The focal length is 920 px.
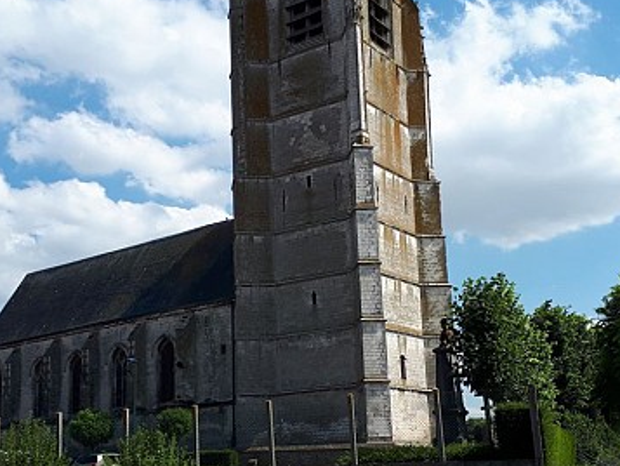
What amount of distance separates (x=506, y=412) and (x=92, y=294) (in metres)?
33.8

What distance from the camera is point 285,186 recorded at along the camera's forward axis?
42.4m

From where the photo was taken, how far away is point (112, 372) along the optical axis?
157 feet

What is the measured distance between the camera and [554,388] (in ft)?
132

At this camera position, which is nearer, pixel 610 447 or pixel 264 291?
pixel 610 447

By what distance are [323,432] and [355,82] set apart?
1524cm

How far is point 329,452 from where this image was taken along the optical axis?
34.6 m

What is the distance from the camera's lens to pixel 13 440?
74.7 ft

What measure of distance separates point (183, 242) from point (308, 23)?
14.7 meters

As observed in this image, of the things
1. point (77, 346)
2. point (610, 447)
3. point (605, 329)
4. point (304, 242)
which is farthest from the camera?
point (77, 346)

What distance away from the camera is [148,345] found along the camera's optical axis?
150 feet

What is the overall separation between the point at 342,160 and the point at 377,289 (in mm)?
6155

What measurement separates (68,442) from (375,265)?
19.5 meters

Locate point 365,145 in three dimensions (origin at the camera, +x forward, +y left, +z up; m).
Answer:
(39.74, -2.41, 3.78)

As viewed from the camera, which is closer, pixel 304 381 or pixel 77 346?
pixel 304 381

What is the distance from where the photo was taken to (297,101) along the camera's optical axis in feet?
141

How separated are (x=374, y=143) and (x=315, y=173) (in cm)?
297

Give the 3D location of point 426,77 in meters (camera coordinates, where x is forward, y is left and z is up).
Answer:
(45.03, -5.69, 7.58)

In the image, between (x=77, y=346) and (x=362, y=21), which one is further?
(x=77, y=346)

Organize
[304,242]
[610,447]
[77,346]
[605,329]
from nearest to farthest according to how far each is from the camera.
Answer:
[605,329] < [610,447] < [304,242] < [77,346]

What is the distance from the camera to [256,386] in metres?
40.3

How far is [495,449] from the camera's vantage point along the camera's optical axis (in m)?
24.3

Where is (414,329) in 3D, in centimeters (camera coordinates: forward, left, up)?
(4041, -462, -427)
